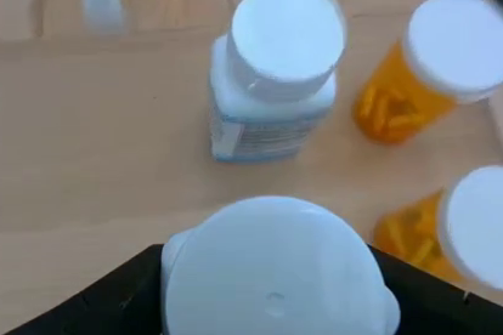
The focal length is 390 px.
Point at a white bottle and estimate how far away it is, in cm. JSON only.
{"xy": [277, 55], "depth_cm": 12.7}
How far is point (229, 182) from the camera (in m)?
0.201
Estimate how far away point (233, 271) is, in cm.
6.8
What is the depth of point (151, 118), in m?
0.208
